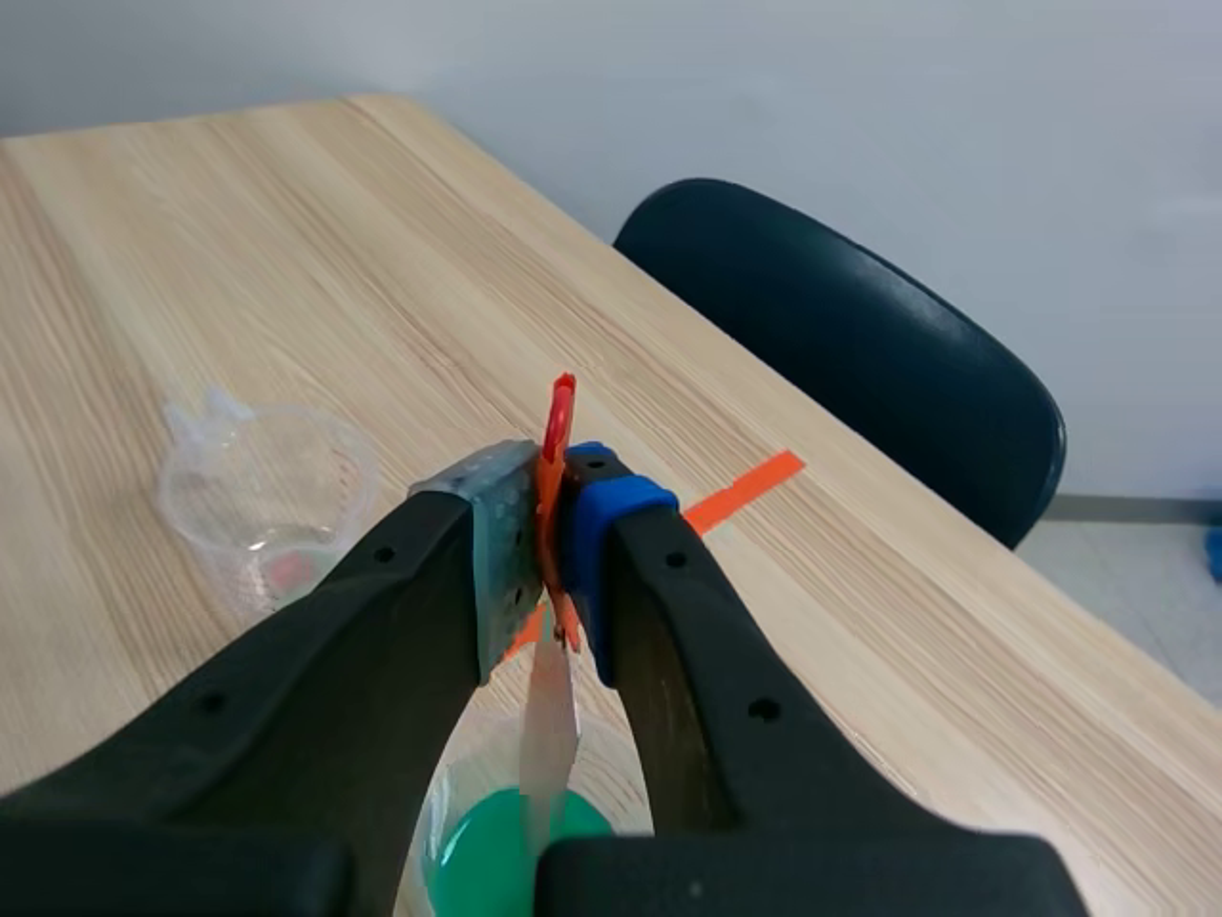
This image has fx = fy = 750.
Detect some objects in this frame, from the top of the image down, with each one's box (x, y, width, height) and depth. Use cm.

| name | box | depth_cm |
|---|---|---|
| dark green chair | [615, 180, 450, 366] | 59.4 |
| clear plastic cup | [158, 390, 218, 233] | 42.0 |
| orange tape strip | [502, 451, 302, 210] | 48.4 |
| clear plastic cup | [397, 711, 256, 206] | 35.0 |

